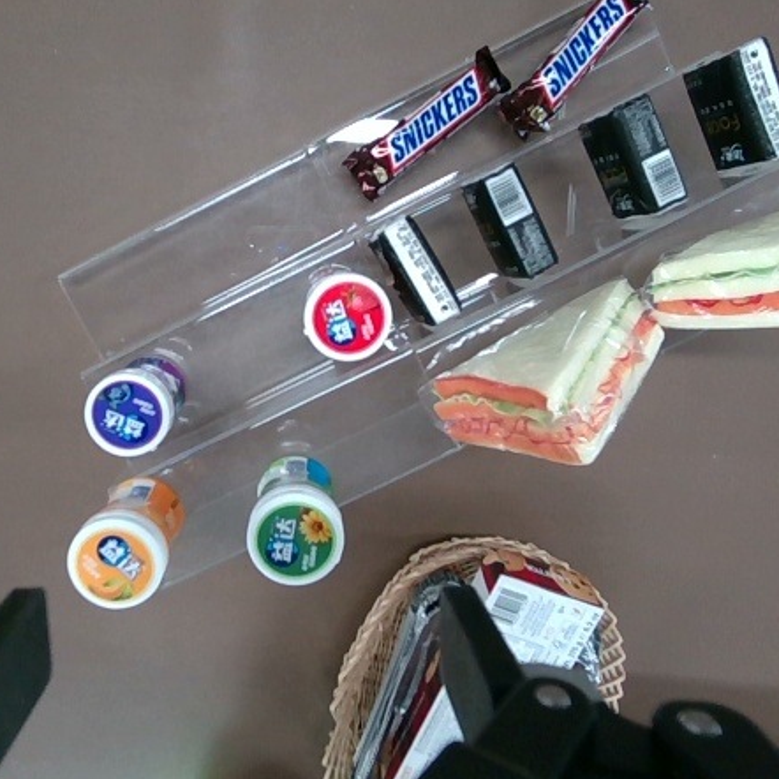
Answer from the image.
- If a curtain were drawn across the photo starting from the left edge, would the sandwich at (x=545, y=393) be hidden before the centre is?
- No
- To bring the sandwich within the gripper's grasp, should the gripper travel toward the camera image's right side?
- Yes
